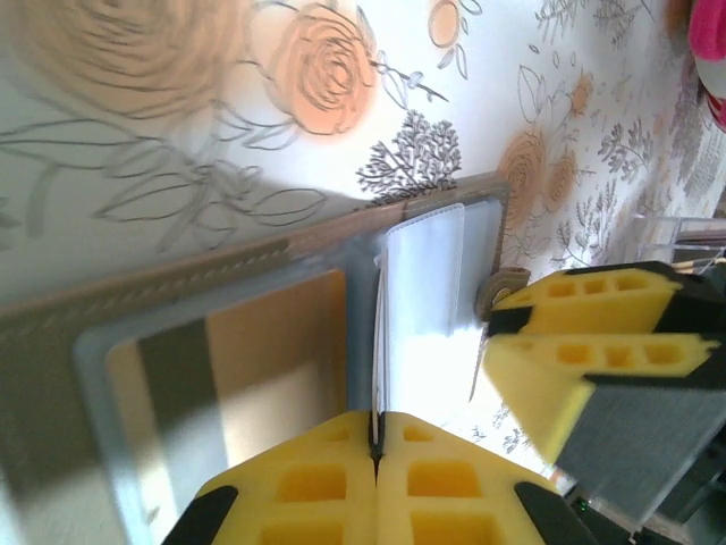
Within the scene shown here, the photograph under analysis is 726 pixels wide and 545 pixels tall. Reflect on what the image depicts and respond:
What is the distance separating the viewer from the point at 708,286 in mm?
155

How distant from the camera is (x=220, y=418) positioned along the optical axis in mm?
102

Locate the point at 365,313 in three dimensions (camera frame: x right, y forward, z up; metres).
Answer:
(0.000, 0.126, -0.012)

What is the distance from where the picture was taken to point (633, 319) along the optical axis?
0.513ft

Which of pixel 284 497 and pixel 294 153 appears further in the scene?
pixel 294 153

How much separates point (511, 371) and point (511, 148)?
0.082 metres

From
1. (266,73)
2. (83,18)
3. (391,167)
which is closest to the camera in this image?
(83,18)

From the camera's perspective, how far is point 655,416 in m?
0.121

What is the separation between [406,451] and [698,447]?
0.101m

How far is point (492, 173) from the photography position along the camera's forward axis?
0.161 metres

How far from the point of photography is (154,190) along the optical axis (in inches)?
3.16

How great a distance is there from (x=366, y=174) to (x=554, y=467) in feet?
0.358

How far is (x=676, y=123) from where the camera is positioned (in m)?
0.319

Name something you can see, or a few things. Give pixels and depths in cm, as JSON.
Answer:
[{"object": "card", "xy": [425, 312], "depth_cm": 15.2}]

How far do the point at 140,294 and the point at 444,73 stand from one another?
9.8 centimetres

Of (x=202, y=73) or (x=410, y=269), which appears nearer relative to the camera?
(x=202, y=73)

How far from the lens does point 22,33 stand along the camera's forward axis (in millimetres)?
61

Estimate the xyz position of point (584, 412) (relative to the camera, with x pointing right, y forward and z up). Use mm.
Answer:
(64, 128, -41)
